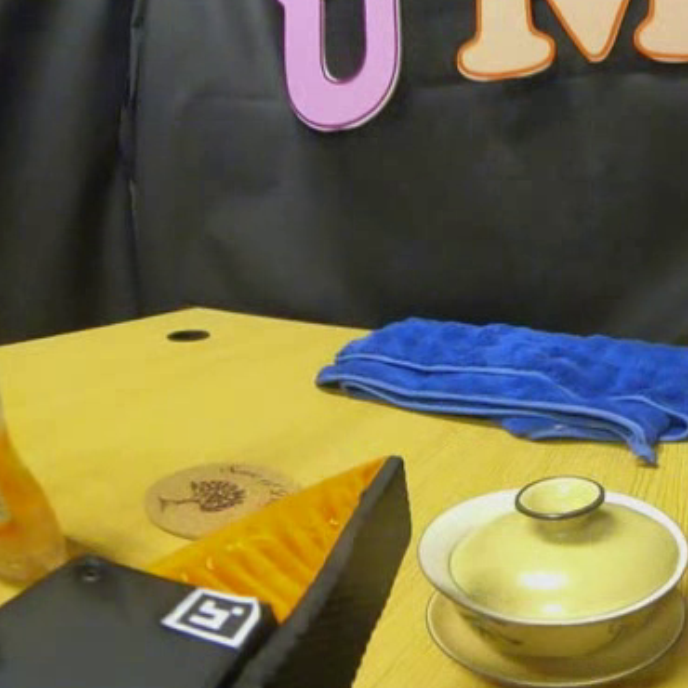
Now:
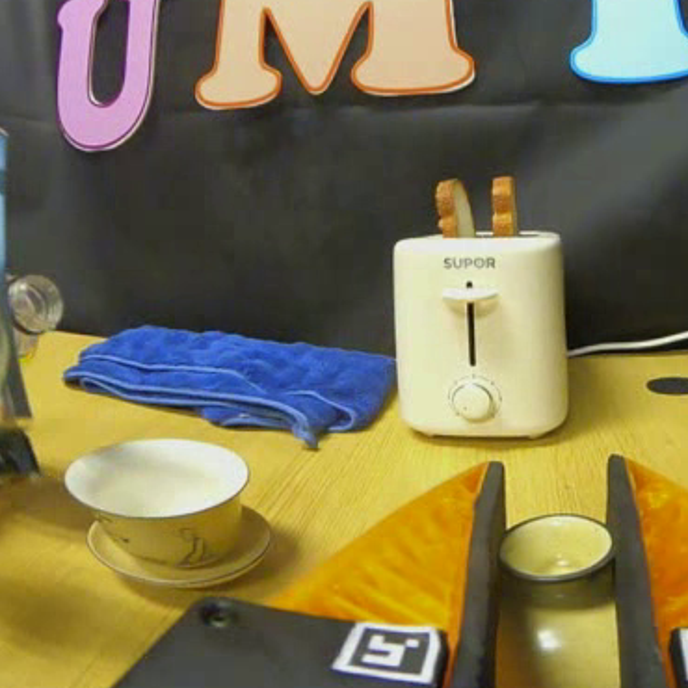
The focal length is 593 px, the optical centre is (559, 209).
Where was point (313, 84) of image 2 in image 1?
[592, 50]
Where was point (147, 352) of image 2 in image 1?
[423, 350]
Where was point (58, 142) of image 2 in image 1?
[290, 122]
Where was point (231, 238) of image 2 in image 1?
[501, 219]
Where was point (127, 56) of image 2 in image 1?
[367, 29]
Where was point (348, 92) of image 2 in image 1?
[631, 58]
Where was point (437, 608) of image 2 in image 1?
on the gripper
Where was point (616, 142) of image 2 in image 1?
out of view
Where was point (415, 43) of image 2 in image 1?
out of view
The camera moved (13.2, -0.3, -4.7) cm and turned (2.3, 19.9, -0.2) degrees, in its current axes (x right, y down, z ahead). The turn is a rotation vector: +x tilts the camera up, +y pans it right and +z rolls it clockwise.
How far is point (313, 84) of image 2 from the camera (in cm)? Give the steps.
Same point in image 1: (592, 50)
Lens distortion: too large to triangulate
Depth by eye ≈ 77.3 cm
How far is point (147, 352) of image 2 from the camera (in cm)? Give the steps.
Same point in image 1: (423, 350)
Lens distortion: too large to triangulate
Depth by eye ≈ 50.2 cm
